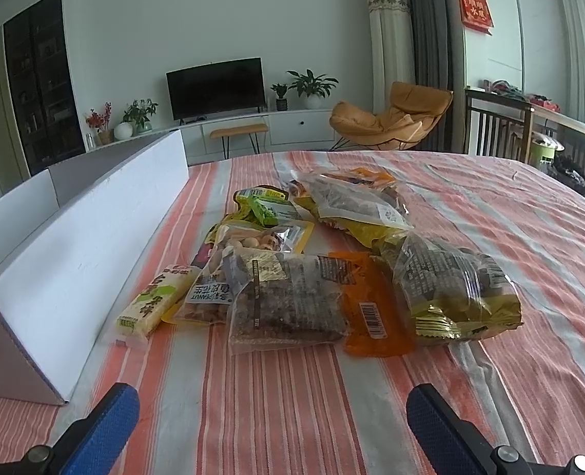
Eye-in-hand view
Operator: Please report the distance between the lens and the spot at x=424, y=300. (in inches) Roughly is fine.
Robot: I'd estimate 7 in.
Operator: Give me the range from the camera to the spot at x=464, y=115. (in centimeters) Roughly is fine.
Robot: The camera is 224 cm from the spot at x=464, y=115.
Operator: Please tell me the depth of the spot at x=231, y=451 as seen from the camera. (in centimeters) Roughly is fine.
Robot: Close to 14 cm.
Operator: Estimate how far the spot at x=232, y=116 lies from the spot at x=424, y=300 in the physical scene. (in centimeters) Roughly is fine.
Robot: Looks like 303 cm.
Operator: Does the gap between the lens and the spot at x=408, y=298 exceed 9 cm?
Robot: yep
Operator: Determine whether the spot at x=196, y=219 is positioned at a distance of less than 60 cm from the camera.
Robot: yep
